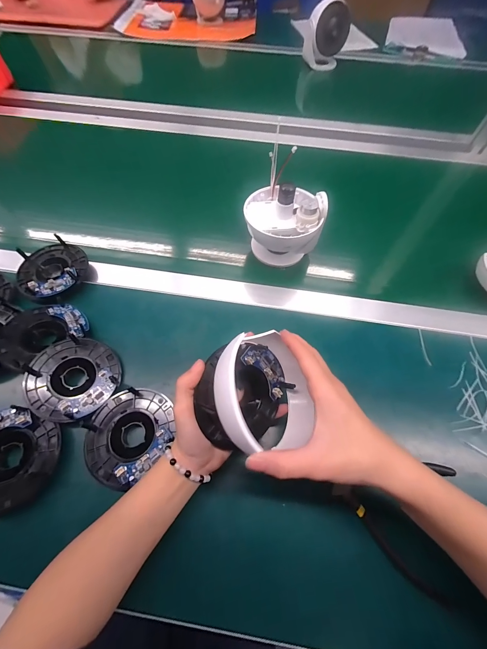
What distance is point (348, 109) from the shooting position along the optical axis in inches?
35.29

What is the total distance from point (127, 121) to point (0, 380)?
2.103ft

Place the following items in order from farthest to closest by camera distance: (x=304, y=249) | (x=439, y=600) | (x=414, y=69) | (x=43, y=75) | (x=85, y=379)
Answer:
(x=43, y=75) > (x=414, y=69) > (x=304, y=249) > (x=85, y=379) > (x=439, y=600)

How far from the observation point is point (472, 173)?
684 millimetres

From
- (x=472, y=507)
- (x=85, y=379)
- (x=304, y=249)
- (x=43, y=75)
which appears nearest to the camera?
(x=472, y=507)

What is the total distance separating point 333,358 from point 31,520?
403mm

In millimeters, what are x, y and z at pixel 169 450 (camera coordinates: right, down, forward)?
(-69, 117, 245)

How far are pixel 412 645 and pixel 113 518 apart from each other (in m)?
0.283

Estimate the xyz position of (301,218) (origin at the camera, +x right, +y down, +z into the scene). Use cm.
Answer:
(8.3, -15.3, 38.3)

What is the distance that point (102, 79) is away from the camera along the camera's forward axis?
119.3 centimetres

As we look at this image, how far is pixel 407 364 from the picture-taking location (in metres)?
0.366

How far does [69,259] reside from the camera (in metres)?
0.416

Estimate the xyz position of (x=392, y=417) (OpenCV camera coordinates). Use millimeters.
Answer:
(191, 120, 341)

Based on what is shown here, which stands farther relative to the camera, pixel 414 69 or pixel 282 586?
pixel 414 69

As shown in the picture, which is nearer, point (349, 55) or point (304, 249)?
point (304, 249)

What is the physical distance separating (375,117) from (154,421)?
3.799 ft

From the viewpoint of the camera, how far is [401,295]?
1081 millimetres

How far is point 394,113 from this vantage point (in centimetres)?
89.9

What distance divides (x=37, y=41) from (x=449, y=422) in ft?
6.070

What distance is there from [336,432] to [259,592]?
0.199 metres

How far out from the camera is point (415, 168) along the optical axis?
2.578 ft

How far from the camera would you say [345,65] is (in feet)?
2.664

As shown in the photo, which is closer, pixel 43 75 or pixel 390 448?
pixel 390 448
